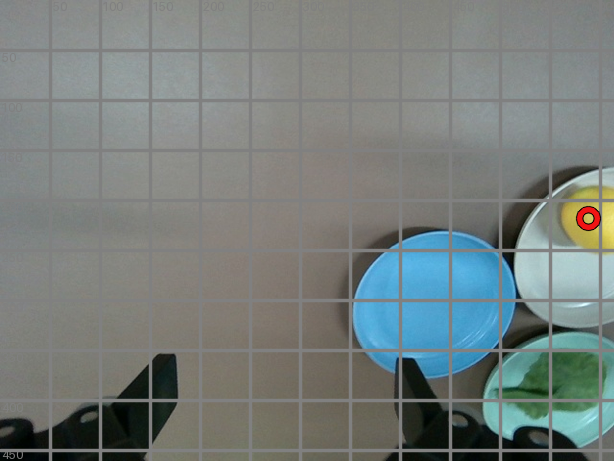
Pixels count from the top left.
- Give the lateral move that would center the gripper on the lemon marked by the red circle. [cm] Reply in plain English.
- The horizontal offset in the image from the tool tip to the lemon marked by the red circle is 30.2cm right.
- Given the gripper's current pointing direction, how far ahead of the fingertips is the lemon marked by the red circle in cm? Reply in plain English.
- To be level with the lemon marked by the red circle, the gripper must still advance 22.8cm.
